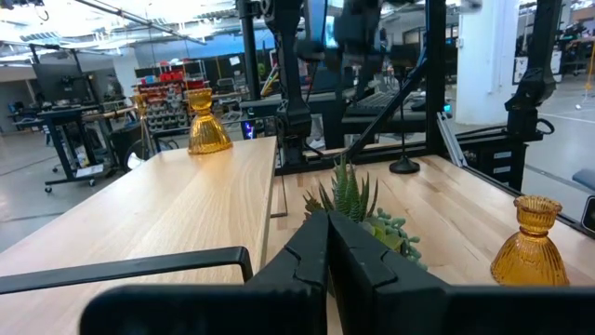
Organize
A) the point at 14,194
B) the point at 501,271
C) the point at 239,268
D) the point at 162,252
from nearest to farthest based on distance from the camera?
1. the point at 239,268
2. the point at 162,252
3. the point at 501,271
4. the point at 14,194

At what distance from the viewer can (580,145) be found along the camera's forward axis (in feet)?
7.365

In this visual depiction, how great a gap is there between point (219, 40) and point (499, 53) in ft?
10.587

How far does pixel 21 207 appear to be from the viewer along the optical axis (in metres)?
2.700

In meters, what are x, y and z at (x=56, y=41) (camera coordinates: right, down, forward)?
(-2.884, -1.521, 3.525)

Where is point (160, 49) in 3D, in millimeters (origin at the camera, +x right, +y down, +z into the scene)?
(-1782, -1534, 3815)

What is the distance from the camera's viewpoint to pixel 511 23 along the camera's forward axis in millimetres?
2991

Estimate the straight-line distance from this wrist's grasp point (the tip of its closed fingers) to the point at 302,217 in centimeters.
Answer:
40.9

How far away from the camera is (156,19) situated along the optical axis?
367.0 cm

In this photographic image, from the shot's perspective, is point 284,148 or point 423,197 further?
point 284,148

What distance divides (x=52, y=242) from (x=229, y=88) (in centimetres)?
381.4

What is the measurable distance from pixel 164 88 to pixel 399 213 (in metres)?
3.788

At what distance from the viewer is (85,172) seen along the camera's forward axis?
3085 millimetres

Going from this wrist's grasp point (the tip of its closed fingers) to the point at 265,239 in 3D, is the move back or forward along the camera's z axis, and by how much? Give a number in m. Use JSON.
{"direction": "forward", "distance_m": 0.080}

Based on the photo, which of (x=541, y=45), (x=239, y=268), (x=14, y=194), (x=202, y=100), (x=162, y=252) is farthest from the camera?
(x=14, y=194)

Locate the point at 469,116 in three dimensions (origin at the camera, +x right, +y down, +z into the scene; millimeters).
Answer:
(1908, -599, 3362)

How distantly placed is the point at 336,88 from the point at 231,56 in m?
3.083

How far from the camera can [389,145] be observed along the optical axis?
0.758 metres

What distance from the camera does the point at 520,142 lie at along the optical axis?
0.693 metres

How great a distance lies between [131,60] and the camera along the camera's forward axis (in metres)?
3.781

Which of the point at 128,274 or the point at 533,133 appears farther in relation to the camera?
the point at 533,133

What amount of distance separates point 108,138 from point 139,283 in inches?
144.08

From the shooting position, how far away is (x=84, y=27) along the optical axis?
3.541 metres

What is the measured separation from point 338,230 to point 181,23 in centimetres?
433.3

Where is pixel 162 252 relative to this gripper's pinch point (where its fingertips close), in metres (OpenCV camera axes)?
(-0.095, 0.032, 0.075)

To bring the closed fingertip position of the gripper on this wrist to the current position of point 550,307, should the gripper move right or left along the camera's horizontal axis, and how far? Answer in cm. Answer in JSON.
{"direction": "right", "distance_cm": 2.0}

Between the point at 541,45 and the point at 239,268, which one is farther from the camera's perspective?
the point at 541,45
